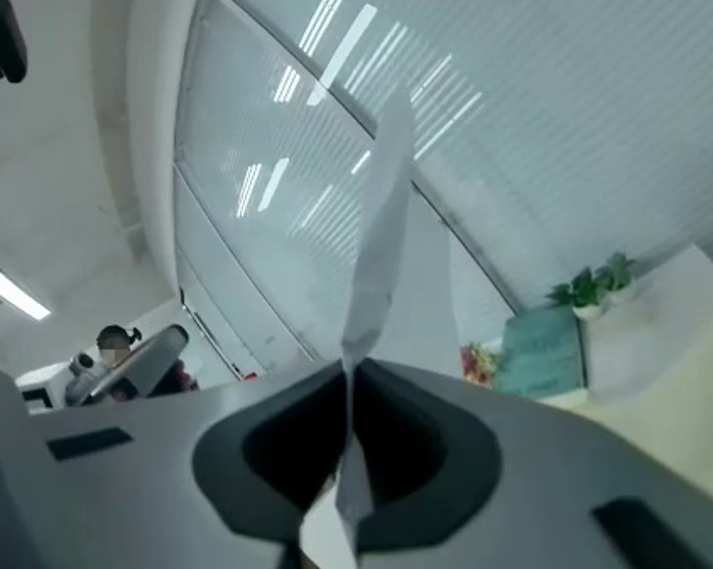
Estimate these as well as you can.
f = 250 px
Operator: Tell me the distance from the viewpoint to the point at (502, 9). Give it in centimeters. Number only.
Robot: 24.6
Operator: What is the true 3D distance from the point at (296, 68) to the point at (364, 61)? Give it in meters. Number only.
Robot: 0.221
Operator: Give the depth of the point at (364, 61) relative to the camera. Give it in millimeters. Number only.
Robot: 444
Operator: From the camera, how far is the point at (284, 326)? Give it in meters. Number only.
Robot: 1.409
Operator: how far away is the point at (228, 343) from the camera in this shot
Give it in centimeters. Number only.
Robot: 260.8
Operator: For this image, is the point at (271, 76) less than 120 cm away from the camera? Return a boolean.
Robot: true
